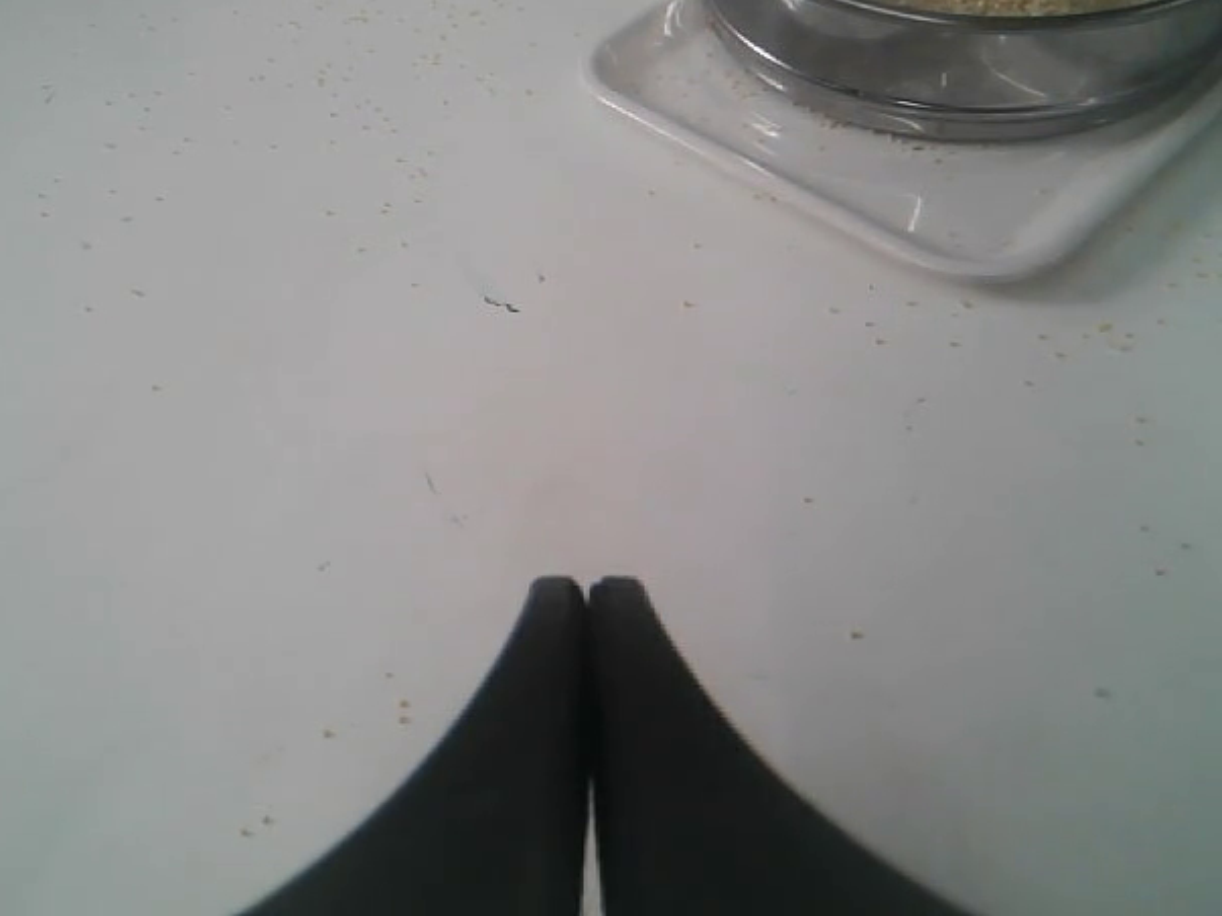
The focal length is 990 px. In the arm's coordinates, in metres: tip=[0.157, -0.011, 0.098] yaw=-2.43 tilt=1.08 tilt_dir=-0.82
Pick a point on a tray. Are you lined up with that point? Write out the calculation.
Tray: at (900, 197)
Going straight down, the gripper lands at: (615, 882)
Offset right in the picture ≈ 0.098 m
Offset up in the picture ≈ 0.203 m
Picture right, in the arm's axes = (cos(yaw), sin(yaw)) = (cos(-2.43), sin(-2.43)) = (-0.757, -0.653)
Picture up, in the arm's axes = (-sin(yaw), cos(yaw)) = (0.653, -0.757)
Move = offset right × picture right + offset up × picture up = 0.098 × (-0.757, -0.653) + 0.203 × (0.653, -0.757) = (0.058, -0.218) m
Goal = tip + move = (0.157, -0.011) + (0.058, -0.218) = (0.215, -0.229) m
Distance to move = √(0.058² + (-0.218)²) = 0.226 m
Lined up (within 0.02 m)? 0.226 ≥ 0.02, so no
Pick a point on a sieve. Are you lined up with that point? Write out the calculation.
Sieve: at (937, 67)
Going straight down, the gripper lands at: (615, 882)
Offset right in the picture ≈ 0.109 m
Offset up in the picture ≈ 0.228 m
Picture right, in the arm's axes = (cos(yaw), sin(yaw)) = (cos(-2.43), sin(-2.43)) = (-0.757, -0.653)
Picture up, in the arm's axes = (-sin(yaw), cos(yaw)) = (0.653, -0.757)
Move = offset right × picture right + offset up × picture up = 0.109 × (-0.757, -0.653) + 0.228 × (0.653, -0.757) = (0.066, -0.244) m
Goal = tip + move = (0.157, -0.011) + (0.066, -0.244) = (0.223, -0.255) m
Distance to move = √(0.066² + (-0.244)²) = 0.253 m
Lined up (within 0.02 m)? 0.253 ≥ 0.02, so no
